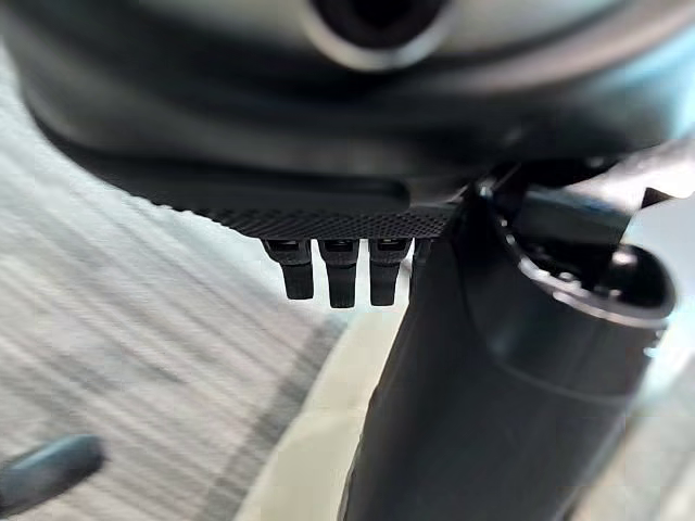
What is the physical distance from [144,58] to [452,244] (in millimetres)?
56

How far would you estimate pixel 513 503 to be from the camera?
0.226 ft

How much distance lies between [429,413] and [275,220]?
0.056 meters

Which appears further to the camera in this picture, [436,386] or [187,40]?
[436,386]

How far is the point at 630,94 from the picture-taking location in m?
0.046

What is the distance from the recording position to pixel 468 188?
63 mm

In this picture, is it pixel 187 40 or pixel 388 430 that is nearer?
pixel 187 40

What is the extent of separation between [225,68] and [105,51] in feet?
0.052

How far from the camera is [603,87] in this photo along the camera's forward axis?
0.147 ft

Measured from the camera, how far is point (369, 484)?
0.280ft

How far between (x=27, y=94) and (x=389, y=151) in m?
0.058

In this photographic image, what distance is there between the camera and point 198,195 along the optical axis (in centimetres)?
6.3

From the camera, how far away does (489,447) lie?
0.065m

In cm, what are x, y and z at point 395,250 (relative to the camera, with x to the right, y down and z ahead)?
(1.2, -0.9, 12.2)

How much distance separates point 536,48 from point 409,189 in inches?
1.16

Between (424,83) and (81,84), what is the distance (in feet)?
0.161

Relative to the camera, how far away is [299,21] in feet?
0.137

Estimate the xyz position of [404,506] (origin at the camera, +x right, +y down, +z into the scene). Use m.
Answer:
(0.010, 0.055, 0.078)

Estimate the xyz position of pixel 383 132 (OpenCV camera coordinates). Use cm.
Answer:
(0.3, -2.2, 5.1)

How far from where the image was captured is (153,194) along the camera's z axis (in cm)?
6.4

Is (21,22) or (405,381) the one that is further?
(405,381)
